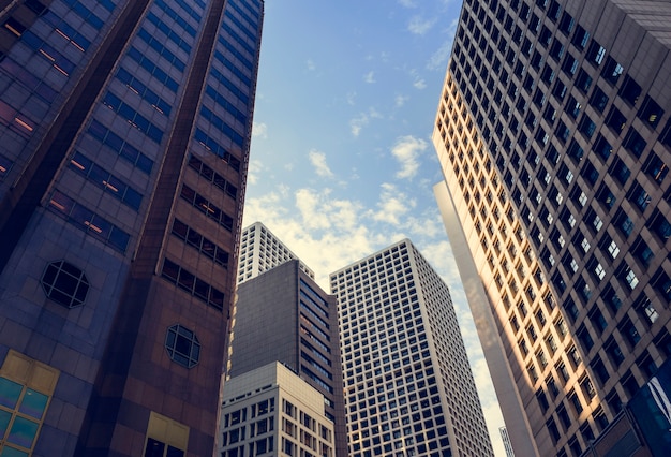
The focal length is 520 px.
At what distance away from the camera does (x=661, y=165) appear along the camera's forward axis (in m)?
41.1

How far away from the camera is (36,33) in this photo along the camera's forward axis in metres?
45.4

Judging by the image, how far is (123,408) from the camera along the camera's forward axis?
33.5 m

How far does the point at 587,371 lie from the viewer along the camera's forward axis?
158 feet

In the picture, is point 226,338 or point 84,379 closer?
point 84,379

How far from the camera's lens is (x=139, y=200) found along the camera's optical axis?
44.6 metres

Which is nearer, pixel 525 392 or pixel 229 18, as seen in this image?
pixel 525 392

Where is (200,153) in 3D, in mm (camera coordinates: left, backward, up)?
(14394, -56062, 7971)

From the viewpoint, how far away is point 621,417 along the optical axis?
4203 cm

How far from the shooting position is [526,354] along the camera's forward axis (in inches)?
2411

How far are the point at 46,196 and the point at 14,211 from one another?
2261 mm

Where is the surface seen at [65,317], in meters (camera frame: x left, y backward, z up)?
(17.24, -33.50, -5.65)

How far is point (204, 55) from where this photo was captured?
67.7 metres

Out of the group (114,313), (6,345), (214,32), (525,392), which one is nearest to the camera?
(6,345)

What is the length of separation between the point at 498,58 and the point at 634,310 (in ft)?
127

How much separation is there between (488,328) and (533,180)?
80.2 feet

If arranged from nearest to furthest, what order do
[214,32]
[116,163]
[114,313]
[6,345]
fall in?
[6,345] < [114,313] < [116,163] < [214,32]

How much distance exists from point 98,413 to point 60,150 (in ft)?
69.1

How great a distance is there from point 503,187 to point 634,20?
2775cm

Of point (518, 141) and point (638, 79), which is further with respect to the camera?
point (518, 141)

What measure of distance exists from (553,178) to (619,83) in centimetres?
1239

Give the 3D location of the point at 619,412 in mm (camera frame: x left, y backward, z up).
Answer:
(-23268, -43000, -15087)

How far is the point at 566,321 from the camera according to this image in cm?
5231
